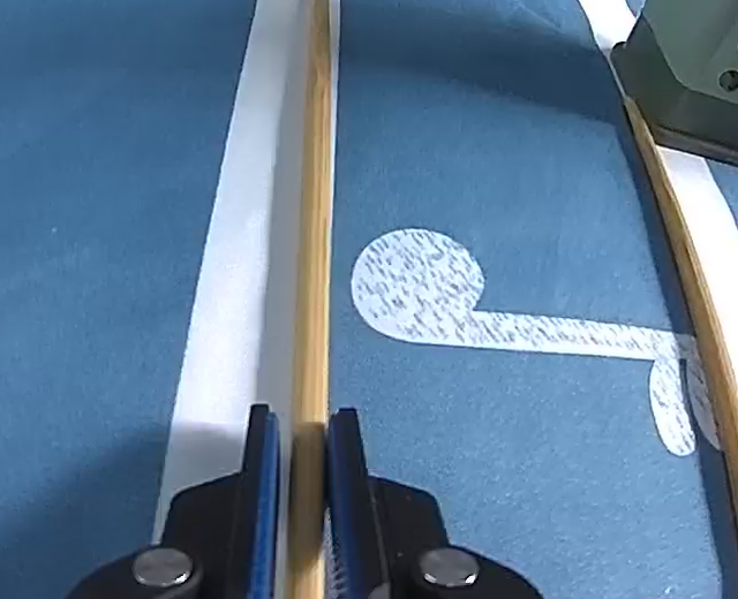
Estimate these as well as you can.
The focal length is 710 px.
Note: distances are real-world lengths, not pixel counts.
The spot at pixel (253,597) and the spot at pixel (678,553) are 103 millimeters apart.
Given the spot at pixel (625,142) and the spot at pixel (678,553), the farther one from the lens is the spot at pixel (625,142).
Out of the spot at pixel (263,541) and the spot at pixel (46,334), the one further from the camera is the spot at pixel (46,334).
Comparing the spot at pixel (253,597) with the spot at pixel (619,521), the nearer to the camera is the spot at pixel (253,597).
